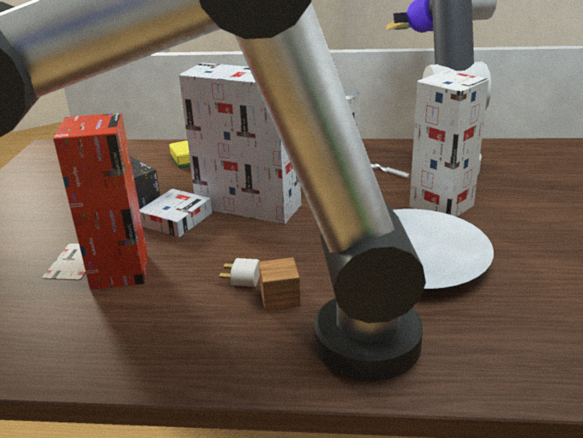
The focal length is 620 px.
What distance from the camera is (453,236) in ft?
2.82

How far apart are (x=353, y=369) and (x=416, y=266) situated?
0.433ft

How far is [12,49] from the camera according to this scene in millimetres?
460

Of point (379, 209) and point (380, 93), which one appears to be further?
point (380, 93)

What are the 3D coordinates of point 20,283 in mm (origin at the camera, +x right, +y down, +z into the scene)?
(-359, 85, 819)

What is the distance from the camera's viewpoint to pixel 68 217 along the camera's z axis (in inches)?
38.36

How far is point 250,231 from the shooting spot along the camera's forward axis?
913 millimetres

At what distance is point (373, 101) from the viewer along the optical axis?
137.7 cm

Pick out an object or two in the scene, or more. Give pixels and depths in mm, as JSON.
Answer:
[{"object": "charger", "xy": [243, 272], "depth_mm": 780}, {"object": "box", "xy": [447, 141], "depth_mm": 862}]

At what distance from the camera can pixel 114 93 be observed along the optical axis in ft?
4.66

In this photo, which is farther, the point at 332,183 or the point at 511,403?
the point at 511,403

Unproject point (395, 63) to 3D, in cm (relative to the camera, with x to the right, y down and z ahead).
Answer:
(22.3, -33.3, 133.2)

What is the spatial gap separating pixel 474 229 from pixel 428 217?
6.9 centimetres

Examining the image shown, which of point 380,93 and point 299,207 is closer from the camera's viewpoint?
point 299,207

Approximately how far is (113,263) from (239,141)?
249 mm

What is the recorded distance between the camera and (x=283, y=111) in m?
0.52

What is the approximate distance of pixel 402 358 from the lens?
0.63 meters

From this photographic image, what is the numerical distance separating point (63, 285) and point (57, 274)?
0.03 metres
